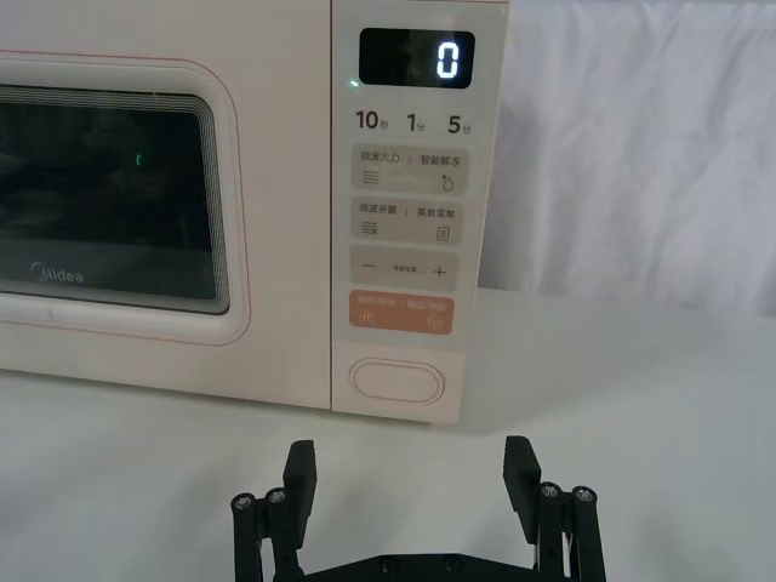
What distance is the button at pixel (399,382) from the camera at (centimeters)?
Roughly 28.9 cm

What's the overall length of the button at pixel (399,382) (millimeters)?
Roughly 56 mm

